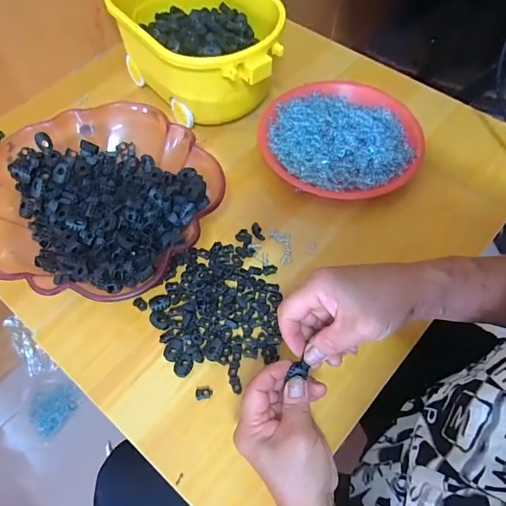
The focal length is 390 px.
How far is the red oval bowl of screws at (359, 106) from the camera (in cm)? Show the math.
Edge pixels: (257, 140), (424, 140)
Physical span ≈ 20.6 cm
Apparent span = 424 - 257 = 167 px
Distance = focal length * physical span / apparent span = 390 * 20.6 / 167 = 48.1 cm
